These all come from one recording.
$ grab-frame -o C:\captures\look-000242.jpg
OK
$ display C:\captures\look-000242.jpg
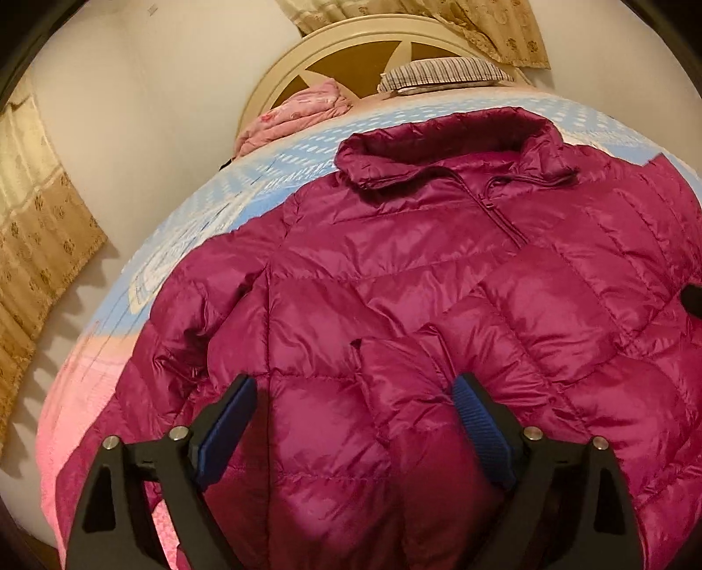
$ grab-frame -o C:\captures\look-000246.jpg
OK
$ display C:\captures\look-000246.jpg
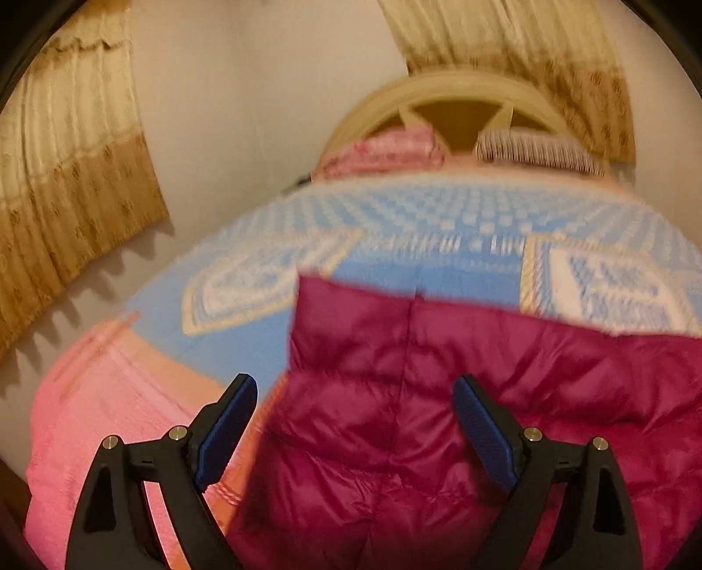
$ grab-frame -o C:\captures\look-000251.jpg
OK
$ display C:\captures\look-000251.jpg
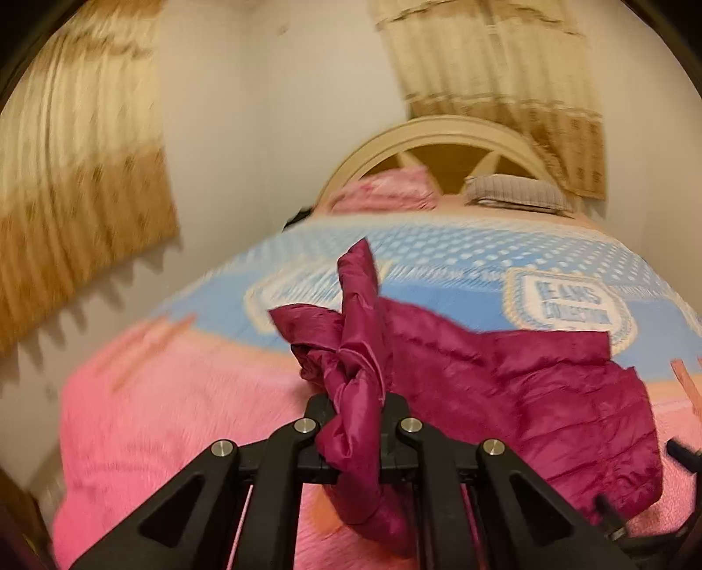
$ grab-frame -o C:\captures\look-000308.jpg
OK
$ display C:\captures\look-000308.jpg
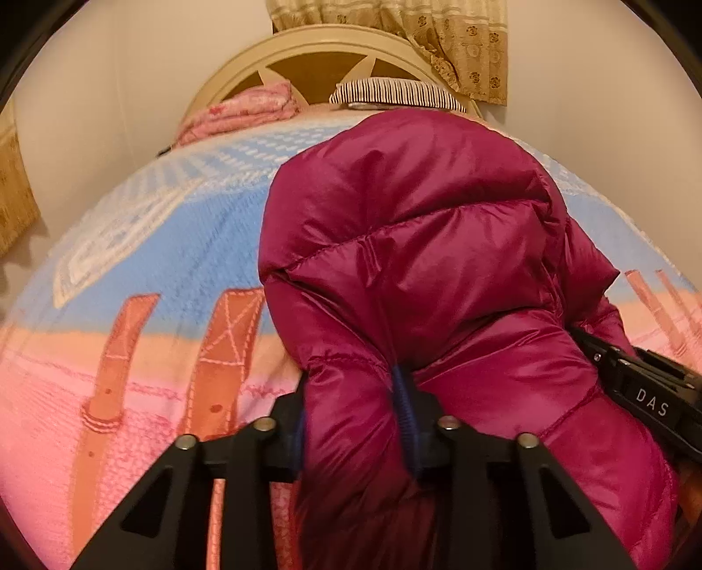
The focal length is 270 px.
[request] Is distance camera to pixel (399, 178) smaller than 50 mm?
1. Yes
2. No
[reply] 2
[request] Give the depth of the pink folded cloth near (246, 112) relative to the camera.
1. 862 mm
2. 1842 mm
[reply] 1
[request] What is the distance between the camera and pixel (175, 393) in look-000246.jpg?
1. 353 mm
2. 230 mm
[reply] 2
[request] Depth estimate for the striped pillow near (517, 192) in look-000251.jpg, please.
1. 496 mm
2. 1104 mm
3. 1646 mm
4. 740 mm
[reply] 2
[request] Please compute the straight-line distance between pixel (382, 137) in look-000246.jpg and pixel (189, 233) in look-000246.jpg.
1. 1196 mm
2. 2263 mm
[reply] 1
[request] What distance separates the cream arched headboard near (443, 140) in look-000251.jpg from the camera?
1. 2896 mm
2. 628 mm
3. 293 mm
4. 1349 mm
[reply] 4
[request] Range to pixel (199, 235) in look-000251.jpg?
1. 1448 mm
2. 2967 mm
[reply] 1
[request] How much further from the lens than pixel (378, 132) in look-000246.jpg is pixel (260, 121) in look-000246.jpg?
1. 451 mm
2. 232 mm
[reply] 2
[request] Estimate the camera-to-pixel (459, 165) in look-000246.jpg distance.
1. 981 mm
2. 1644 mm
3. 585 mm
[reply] 1
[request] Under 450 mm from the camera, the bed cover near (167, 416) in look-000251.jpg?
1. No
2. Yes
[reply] 2
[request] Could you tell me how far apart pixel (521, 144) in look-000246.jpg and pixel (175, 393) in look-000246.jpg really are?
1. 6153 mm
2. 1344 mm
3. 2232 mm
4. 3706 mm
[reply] 2
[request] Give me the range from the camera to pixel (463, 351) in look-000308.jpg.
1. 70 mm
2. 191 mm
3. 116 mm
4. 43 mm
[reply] 3
